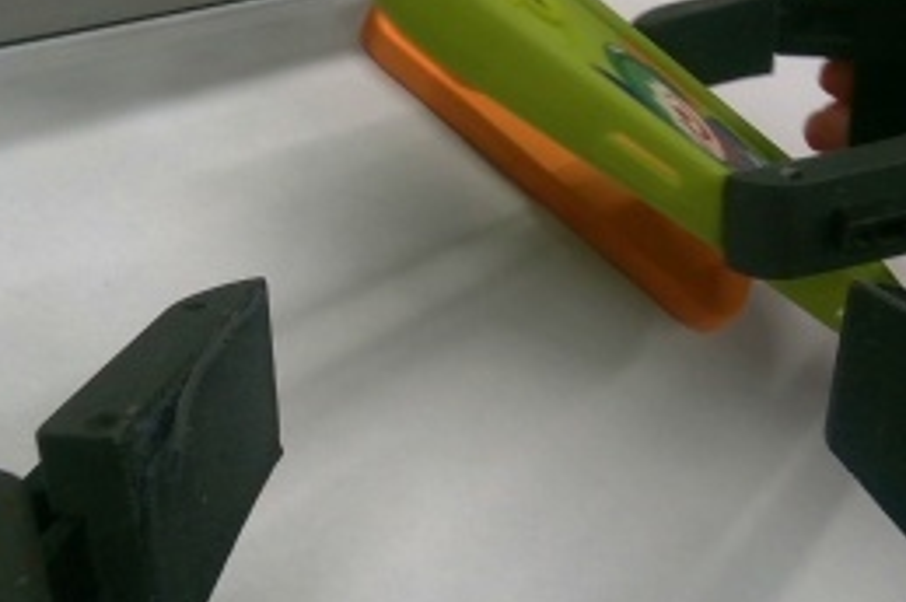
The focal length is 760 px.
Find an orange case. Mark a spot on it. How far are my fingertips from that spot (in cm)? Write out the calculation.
Where the fingertips would meet: pixel (543, 329), depth ≈ 11.2 cm
Orange case: pixel (557, 187), depth ≈ 23.5 cm
Forward = object depth - fingertip depth = 23.5 - 11.2 = 12.3 cm
Right of the fingertips ≈ 1.6 cm
Down from the fingertips ≈ -4.2 cm
Total distance = √(forward² + right² + down²) = √(12.3² + 1.6² + (-4.2)²) = 13.1 cm
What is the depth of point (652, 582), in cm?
19.5
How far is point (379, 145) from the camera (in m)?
0.222
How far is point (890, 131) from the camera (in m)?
0.210
